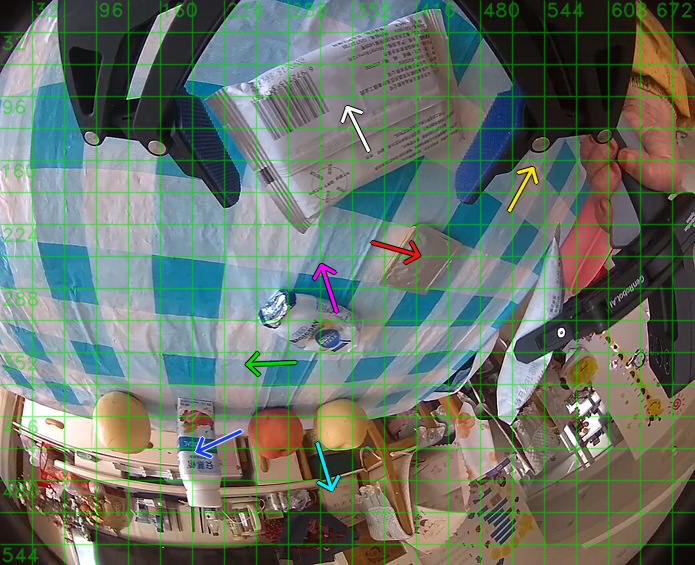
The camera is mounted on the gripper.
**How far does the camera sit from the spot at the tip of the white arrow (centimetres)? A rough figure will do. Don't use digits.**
twelve centimetres

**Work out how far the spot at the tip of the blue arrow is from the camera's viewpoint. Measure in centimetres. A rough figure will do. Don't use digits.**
twenty-two centimetres

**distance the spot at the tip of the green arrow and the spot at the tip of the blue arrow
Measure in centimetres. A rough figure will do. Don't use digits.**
thirteen centimetres

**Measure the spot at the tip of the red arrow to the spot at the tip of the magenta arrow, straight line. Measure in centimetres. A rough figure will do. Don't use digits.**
eight centimetres

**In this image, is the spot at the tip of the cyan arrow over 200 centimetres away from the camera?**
no

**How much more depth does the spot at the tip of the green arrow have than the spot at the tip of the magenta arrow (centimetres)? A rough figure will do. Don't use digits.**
five centimetres

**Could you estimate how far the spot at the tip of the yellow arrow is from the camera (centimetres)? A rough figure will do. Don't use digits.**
twenty-one centimetres

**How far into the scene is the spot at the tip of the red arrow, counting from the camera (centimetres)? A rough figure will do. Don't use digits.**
twenty-two centimetres

